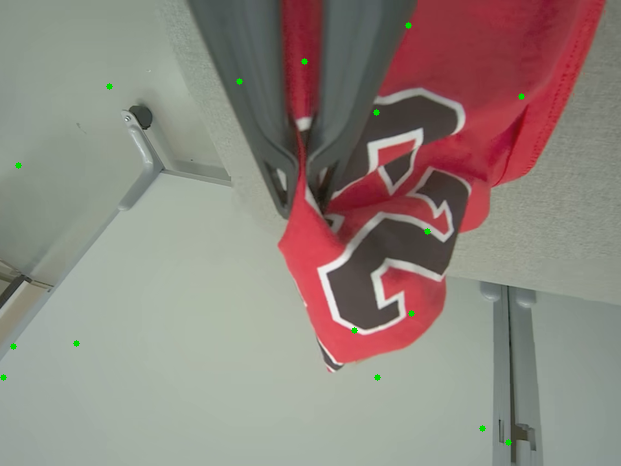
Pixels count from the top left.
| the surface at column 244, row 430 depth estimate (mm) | 567 |
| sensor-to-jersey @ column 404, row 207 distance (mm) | 110 |
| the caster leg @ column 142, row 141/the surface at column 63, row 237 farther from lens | surface at column 63, row 237 |
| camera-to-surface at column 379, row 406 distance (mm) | 571 |
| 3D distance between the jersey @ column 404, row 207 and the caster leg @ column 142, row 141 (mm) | 1090 |
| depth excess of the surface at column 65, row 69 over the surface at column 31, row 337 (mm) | 341 |
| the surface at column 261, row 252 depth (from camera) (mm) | 790 |
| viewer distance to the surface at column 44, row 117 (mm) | 1271 |
